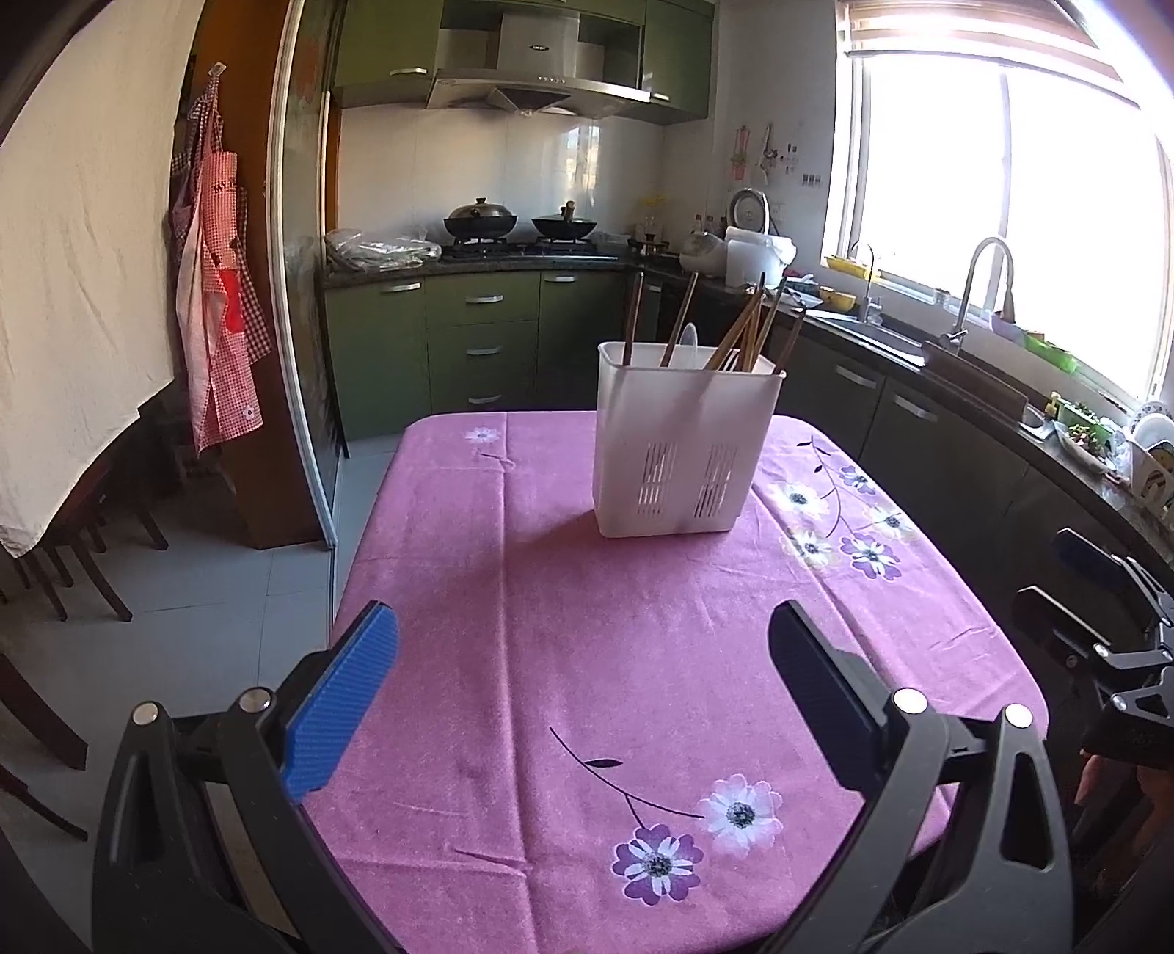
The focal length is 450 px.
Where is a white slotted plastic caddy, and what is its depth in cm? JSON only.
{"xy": [679, 435], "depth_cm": 34.1}
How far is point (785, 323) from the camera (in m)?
1.11
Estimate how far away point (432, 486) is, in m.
0.45
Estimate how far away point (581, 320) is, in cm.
189.0
